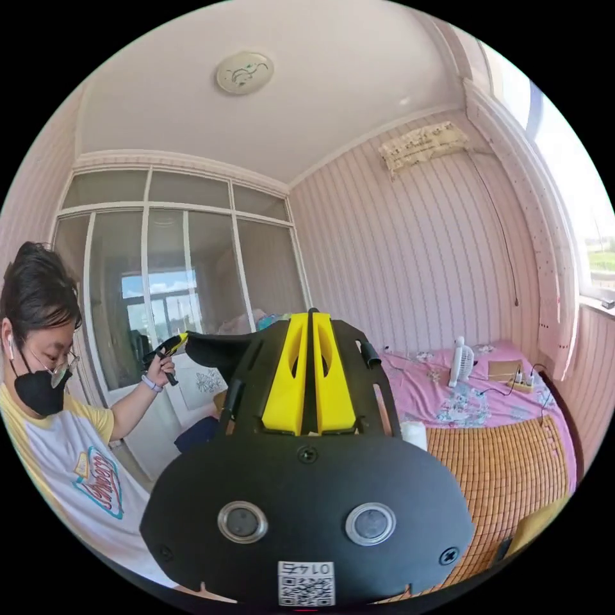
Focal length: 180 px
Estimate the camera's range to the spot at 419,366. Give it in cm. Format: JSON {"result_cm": 127}
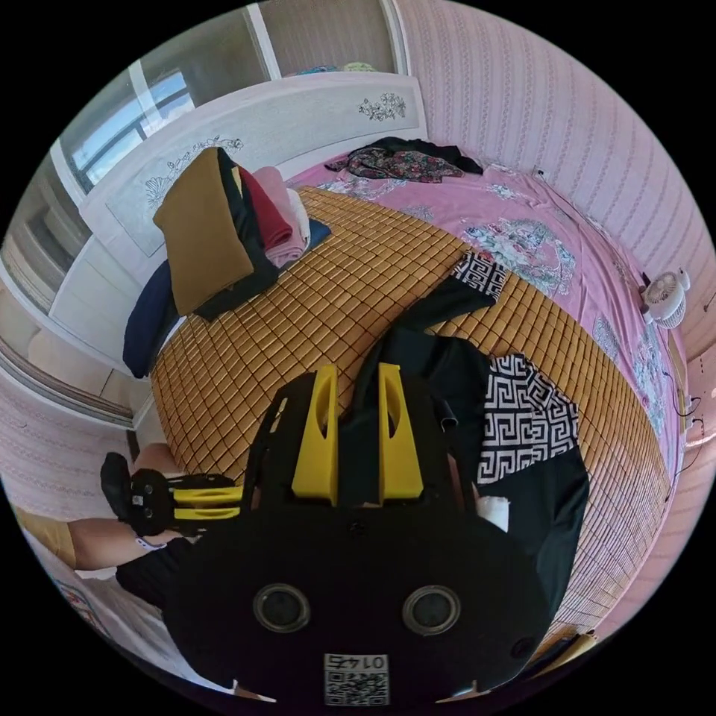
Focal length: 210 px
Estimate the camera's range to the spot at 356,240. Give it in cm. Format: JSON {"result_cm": 44}
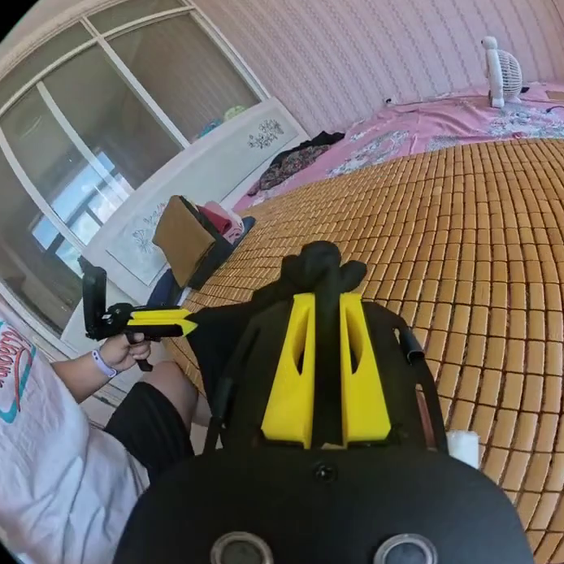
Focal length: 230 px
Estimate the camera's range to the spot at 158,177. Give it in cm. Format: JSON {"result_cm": 121}
